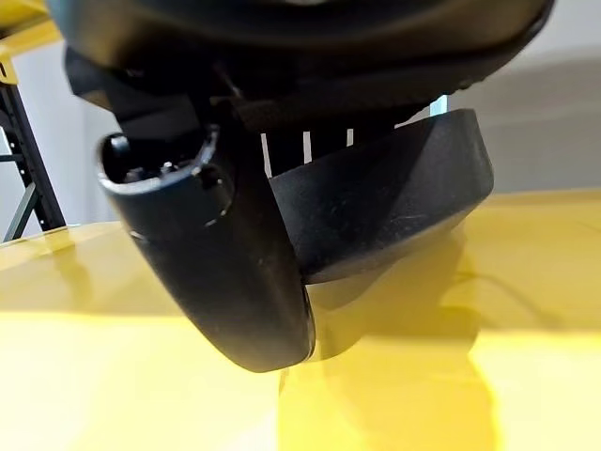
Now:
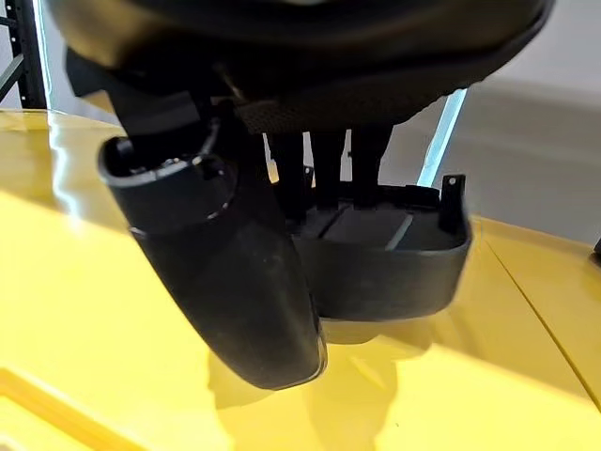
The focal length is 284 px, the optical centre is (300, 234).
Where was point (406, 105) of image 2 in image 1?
on the gripper
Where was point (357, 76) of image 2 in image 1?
on the gripper
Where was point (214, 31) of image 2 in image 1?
on the gripper
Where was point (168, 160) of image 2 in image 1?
on the gripper
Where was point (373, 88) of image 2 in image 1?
on the gripper
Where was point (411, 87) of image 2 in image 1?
on the gripper
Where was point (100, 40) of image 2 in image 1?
on the gripper
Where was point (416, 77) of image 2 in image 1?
on the gripper
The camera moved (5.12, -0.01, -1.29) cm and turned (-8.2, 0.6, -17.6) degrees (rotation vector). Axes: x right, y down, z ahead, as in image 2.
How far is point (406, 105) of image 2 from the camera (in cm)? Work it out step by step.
Match in image 1: it moves with the camera, so can't triangulate
Depth by eye ~ 6.2 cm
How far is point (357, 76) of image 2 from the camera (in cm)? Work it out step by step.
Match in image 1: it moves with the camera, so can't triangulate
Depth by eye ~ 5.1 cm
